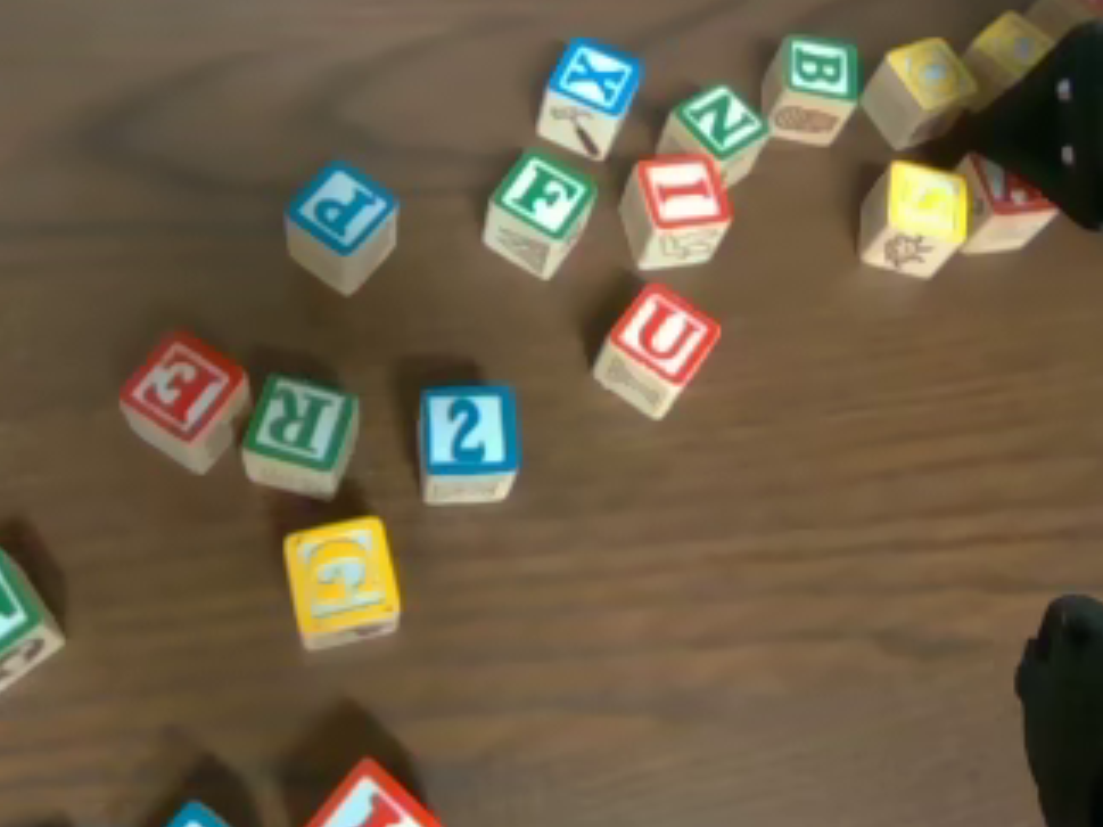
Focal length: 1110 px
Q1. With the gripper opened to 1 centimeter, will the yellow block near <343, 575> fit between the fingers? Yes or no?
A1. no

